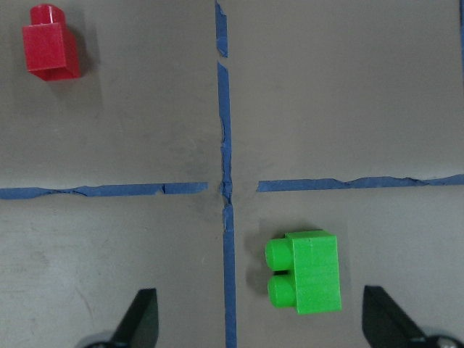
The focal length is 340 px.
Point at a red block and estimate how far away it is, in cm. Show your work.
Position in the image: (51, 50)
Edges: (24, 45), (75, 39)
Size in the image = √((75 − 24)² + (45 − 39)²) = 51 px
Actual size ≈ 4.0 cm
Depth = focal length × actual size ÷ size in the image = 340 × 4.0 ÷ 51 = 26.7 cm
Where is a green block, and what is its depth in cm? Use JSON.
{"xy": [307, 286], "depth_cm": 27.8}
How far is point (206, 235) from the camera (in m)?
0.309
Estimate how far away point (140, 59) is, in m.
0.305
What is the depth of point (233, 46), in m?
0.311
